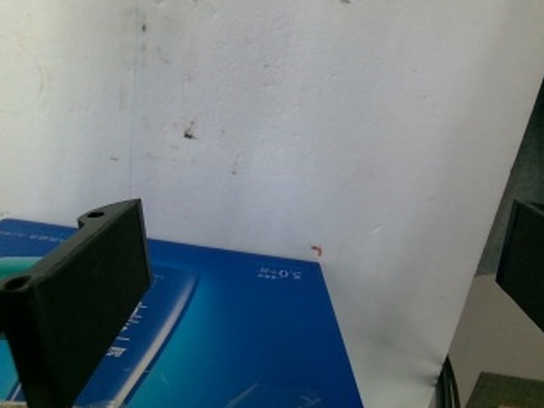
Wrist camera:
The z-distance from the camera to the point at (449, 391) is 33.8 cm.
In this photo, of the point at (191, 339) and the point at (274, 196), the more distant one is the point at (274, 196).
Comparing how far the point at (430, 339) and the point at (138, 150) are from the camera, the nearer is the point at (138, 150).
The camera sees the point at (124, 136) at a depth of 27.2 cm.
The z-distance from the camera to the point at (396, 196) is 29.1 cm.
The 3D distance between the point at (191, 339) and the point at (449, 391) comes to 27.7 cm.
distance from the point at (274, 196) to the point at (430, 339) is roughly 20.2 cm
